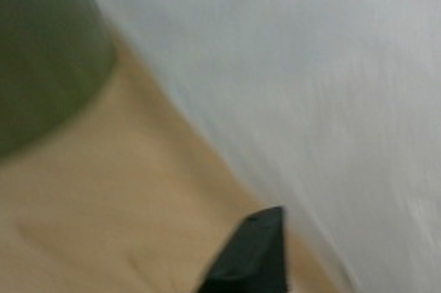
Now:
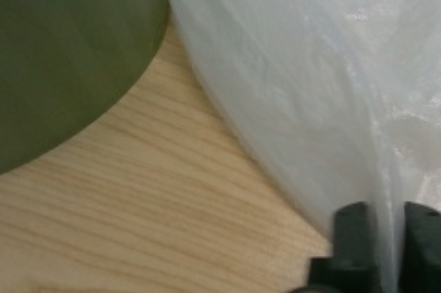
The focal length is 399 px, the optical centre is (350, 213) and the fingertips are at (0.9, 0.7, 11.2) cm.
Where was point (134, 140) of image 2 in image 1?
[94, 146]
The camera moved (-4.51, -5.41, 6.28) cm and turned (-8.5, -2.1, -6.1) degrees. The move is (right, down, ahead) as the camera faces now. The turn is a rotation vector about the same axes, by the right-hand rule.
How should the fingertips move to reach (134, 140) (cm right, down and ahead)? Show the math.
In image 1: (94, 146)
Lens distortion: small
Without the rotation = (94, 146) rotated by (8.5, 2.1, 6.1) degrees = (116, 58)
Shift in y = 58 − 140 = -82 px
Pixels from centre = 58 − 213 = -155 px
Depth = (focal length × move down − pixels from centre × move ahead) ÷ shift = (399 × (-5.41) − (-155) × 6.28) ÷ (-82) = (-2158.59 − (-973.4)) ÷ (-82) = -1185.19 ÷ (-82) = 14.5 cm
Right of the camera = (x − centre x) × depth ÷ focal length = (134 − 350) × 14.5 ÷ 399 = -7.8 cm
Down from the camera = (y − centre y) × depth ÷ focal length = (140 − 213) × 14.5 ÷ 399 = -2.7 cm
Offset = (right, down, depth) − fingertips = (-7.8, -2.7, 14.5) − (0.9, 0.7, 11.2) = (-8.7, -3.4, 3.3) cm
Between the fingers? no
